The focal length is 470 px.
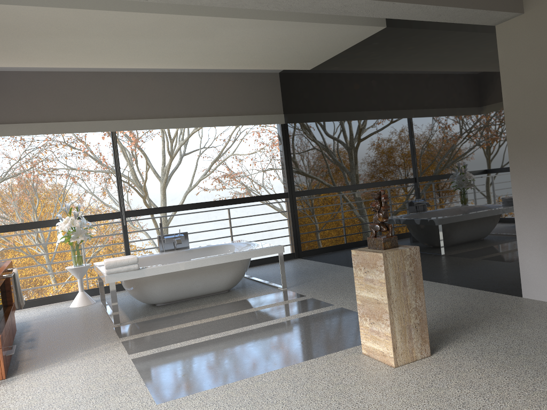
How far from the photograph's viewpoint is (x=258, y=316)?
172 inches

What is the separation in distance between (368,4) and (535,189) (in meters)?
2.03

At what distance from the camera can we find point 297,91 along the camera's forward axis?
23.3ft

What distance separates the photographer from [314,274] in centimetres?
612

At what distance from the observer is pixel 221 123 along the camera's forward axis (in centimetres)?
713

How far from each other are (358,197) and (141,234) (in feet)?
13.0

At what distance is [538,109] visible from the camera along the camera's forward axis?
3.72 metres

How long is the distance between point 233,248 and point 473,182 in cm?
309

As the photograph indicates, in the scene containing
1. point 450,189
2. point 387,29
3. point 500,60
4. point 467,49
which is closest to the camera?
point 500,60

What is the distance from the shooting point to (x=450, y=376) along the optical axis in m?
2.65

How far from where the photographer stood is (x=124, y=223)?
6507 millimetres

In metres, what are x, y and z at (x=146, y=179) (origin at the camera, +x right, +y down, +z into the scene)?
(-4.63, -0.77, 17.20)

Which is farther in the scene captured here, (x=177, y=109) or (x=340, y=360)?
(x=177, y=109)

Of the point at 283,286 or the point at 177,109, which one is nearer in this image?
the point at 283,286

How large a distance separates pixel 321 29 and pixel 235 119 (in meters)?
2.53

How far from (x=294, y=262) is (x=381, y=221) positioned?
4.38m

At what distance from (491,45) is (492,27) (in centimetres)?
14

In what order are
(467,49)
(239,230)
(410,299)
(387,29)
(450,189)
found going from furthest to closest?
(239,230) → (387,29) → (450,189) → (467,49) → (410,299)

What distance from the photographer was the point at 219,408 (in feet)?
8.45

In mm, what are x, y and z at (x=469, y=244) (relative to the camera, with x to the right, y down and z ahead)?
(1858, 421, 4483)

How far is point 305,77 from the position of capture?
6.84 m

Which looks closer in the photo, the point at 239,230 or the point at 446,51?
the point at 446,51

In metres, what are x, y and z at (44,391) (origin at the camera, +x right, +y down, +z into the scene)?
(-1.50, 1.25, 3.10)
